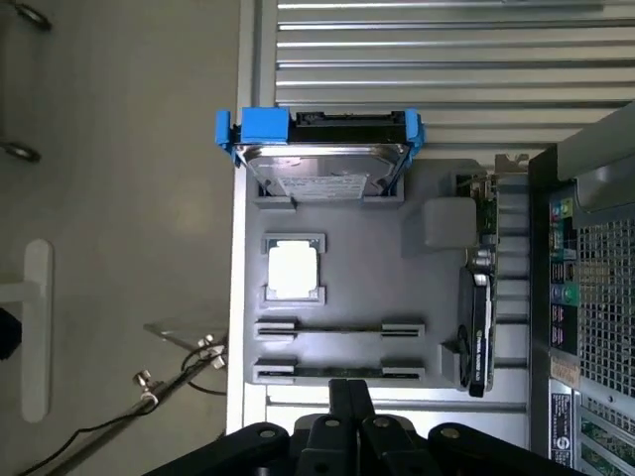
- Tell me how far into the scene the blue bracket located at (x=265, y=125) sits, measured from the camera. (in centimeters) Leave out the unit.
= 21.2
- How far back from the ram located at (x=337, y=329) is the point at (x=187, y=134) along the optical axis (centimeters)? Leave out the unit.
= 94.1
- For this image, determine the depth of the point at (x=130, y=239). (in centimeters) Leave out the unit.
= 128.1
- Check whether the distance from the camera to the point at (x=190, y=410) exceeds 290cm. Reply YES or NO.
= NO
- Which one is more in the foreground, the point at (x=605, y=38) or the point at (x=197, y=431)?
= point at (x=605, y=38)
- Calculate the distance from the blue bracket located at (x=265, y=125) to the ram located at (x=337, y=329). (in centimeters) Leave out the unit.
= 20.4
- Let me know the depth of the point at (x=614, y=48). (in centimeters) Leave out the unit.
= 36.2
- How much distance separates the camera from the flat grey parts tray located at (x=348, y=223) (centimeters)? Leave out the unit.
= 35.9
